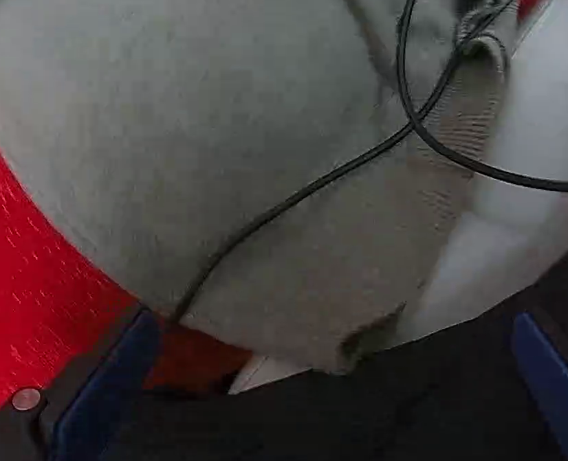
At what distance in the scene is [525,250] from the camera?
169 mm

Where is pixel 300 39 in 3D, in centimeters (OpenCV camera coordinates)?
(0.6, -8.6, 17.8)

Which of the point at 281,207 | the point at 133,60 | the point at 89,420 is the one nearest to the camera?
the point at 89,420

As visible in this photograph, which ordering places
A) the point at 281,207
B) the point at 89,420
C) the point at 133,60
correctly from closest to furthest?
the point at 89,420 → the point at 133,60 → the point at 281,207

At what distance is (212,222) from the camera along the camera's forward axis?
19.8 centimetres

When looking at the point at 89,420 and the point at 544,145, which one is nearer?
the point at 89,420

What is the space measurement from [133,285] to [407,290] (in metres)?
0.13

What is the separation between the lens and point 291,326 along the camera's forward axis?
7.58 inches

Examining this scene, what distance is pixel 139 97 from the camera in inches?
6.91

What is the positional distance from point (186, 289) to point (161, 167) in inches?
2.35

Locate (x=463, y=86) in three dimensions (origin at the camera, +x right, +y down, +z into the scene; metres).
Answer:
(0.090, -0.072, 0.191)

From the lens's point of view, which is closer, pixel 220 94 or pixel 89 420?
pixel 89 420

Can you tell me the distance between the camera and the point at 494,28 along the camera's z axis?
0.603ft

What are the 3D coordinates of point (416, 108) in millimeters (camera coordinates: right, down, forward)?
(66, -61, 200)

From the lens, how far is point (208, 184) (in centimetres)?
19.1

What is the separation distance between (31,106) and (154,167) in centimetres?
7.4

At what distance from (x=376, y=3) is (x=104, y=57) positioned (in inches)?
5.18

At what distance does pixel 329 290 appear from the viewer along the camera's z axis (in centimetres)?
19.2

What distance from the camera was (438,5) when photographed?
0.604 ft

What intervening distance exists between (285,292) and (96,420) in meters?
0.13

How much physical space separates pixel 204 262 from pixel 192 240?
0.041ft

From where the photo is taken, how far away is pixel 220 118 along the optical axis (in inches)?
7.19
